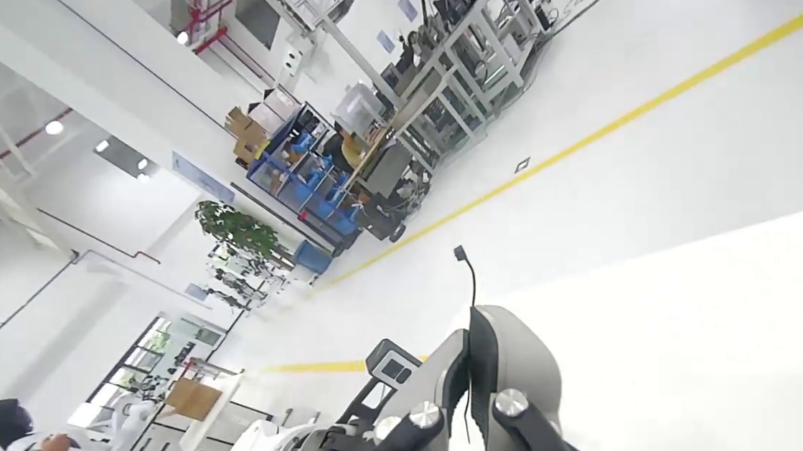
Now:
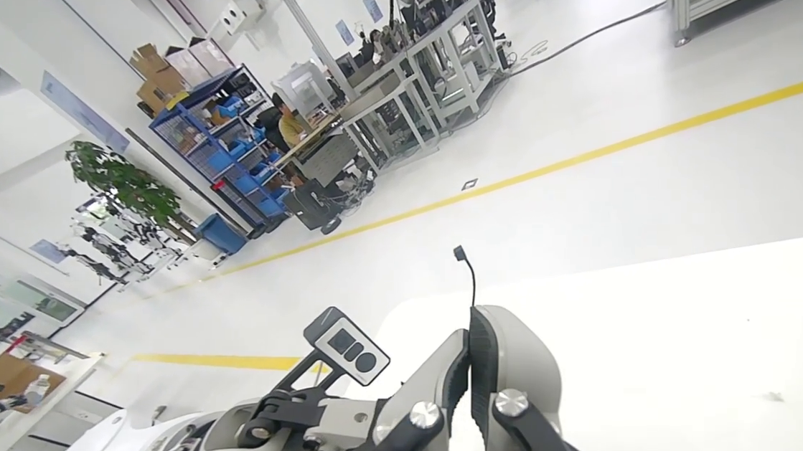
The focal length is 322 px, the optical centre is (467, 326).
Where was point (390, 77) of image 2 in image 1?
[431, 76]
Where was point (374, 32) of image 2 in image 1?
[411, 34]
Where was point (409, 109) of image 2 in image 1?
[453, 102]
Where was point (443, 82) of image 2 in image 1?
[484, 65]
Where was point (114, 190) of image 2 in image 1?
[230, 235]
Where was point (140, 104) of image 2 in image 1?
[237, 160]
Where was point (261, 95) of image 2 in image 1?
[324, 126]
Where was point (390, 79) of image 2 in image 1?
[431, 78]
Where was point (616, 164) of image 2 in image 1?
[688, 104]
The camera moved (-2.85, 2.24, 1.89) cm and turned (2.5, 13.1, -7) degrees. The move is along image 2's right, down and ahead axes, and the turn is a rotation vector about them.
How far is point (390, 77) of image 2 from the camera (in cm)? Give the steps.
In image 1: (431, 76)
Lens distortion: small
Corrected for the turn = (431, 76) rotated by (-2.5, -13.1, 7) degrees = (387, 81)
Disparity in y = 81 - 77 = 4 px, too small to triangulate
Estimated depth ≈ 333.5 cm
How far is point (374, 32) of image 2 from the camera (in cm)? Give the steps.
In image 1: (411, 34)
Lens distortion: small
Corrected for the turn = (411, 34) rotated by (-2.5, -13.1, 7) degrees = (372, 35)
Disparity in y = 35 - 32 = 3 px, too small to triangulate
Estimated depth ≈ 342.2 cm
